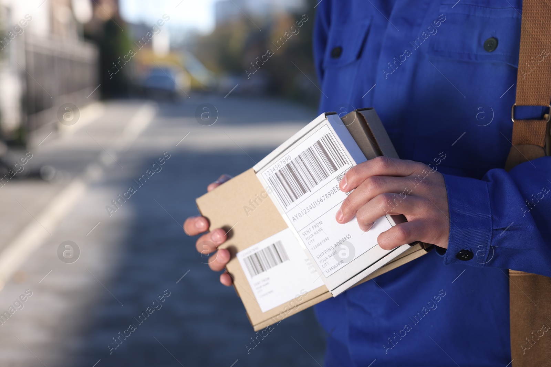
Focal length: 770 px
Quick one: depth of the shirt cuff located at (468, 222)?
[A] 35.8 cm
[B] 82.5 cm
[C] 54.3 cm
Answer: [B]
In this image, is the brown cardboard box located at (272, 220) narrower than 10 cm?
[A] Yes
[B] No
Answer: [B]
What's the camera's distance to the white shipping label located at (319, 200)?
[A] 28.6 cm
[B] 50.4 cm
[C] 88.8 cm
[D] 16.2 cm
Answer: [C]
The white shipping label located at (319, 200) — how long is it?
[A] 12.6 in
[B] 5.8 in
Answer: [B]
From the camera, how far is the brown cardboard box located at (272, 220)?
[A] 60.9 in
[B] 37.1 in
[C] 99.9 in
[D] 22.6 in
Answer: [B]
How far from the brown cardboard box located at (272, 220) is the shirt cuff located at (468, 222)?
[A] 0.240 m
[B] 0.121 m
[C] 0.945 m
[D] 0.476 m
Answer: [A]
